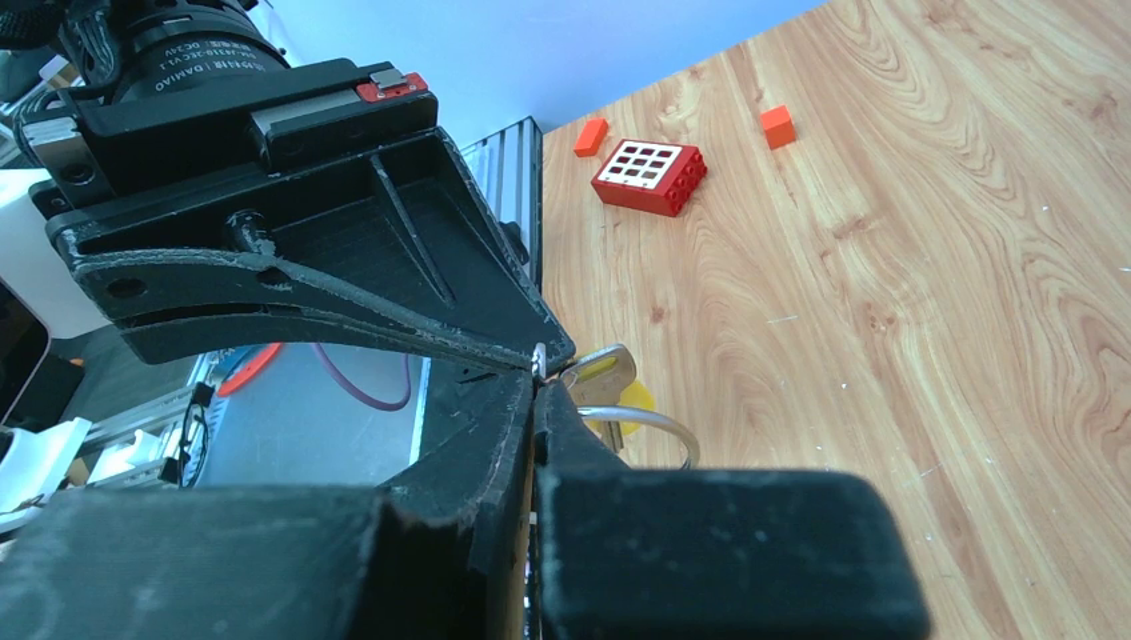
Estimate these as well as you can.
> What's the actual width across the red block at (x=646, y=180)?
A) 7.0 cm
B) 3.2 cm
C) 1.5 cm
A
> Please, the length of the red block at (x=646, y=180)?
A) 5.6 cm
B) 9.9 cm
B
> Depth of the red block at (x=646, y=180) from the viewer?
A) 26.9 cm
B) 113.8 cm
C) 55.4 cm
C
